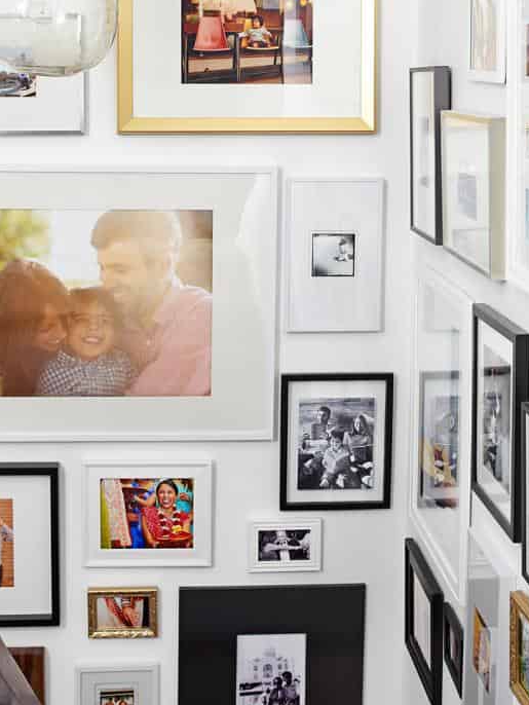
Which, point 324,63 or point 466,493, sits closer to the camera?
point 466,493

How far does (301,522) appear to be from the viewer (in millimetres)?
2676

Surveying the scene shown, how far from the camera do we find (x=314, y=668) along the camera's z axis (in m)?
2.75

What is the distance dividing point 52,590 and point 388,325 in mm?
893

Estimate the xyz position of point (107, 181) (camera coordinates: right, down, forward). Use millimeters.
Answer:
(-319, -346, 2515)

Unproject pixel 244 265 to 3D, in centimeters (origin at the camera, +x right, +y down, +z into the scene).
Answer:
(-4, -18, 256)

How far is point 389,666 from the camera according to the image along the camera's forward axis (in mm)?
2756

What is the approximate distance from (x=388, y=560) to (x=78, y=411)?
732mm

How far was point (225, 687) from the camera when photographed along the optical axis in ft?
9.02

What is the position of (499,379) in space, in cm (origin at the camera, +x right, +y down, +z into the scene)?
(34, 4, 182)

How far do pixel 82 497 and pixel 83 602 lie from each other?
0.23 m

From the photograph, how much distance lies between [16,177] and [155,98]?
322 millimetres

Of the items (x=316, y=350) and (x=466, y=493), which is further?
(x=316, y=350)

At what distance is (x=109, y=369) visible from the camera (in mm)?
2585

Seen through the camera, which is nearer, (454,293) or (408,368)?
(454,293)

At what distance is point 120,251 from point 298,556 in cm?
75

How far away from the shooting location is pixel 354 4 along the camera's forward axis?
8.12 feet

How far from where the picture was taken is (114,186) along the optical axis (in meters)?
2.52

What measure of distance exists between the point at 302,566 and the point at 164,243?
29.5 inches

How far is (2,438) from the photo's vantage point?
2610 mm

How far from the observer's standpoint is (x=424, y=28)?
7.90ft
